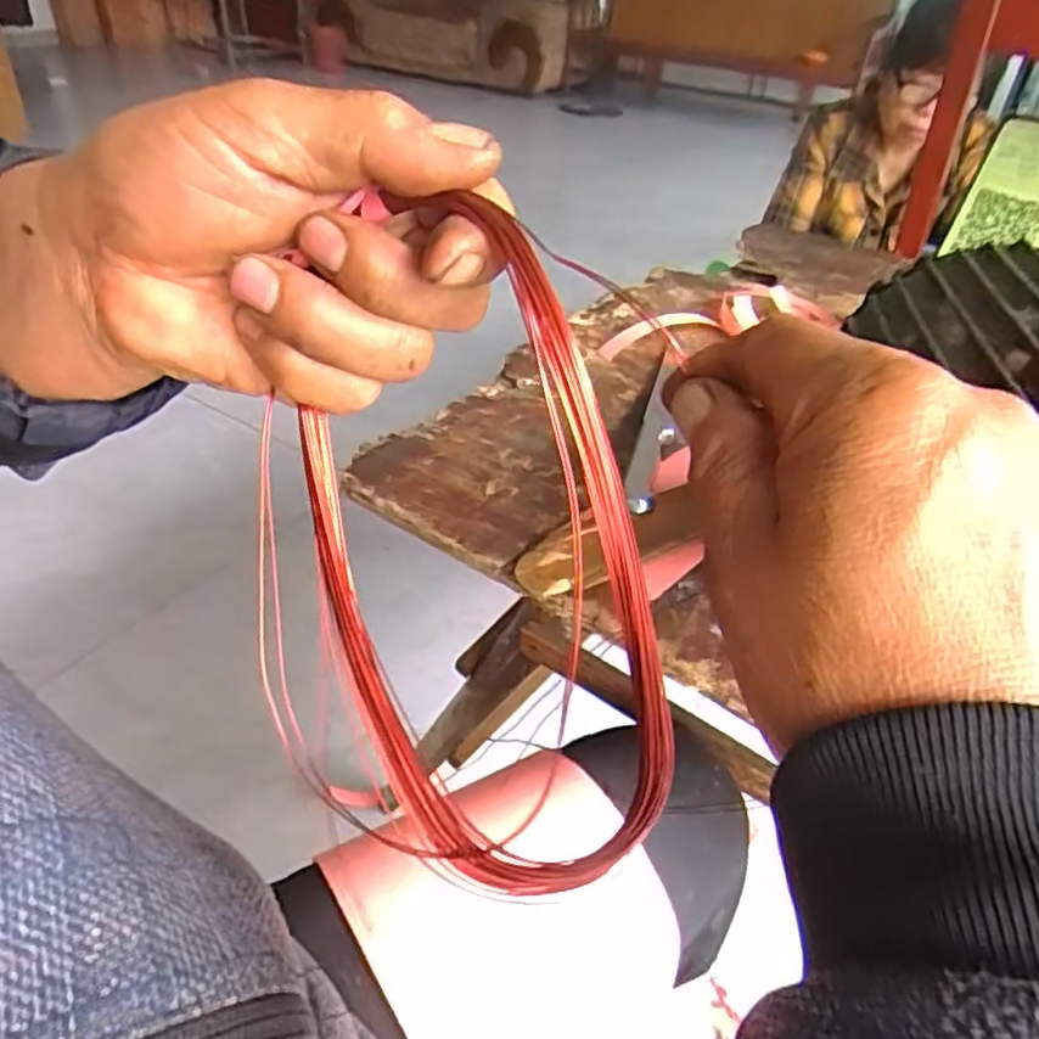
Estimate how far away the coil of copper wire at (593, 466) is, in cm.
22.1
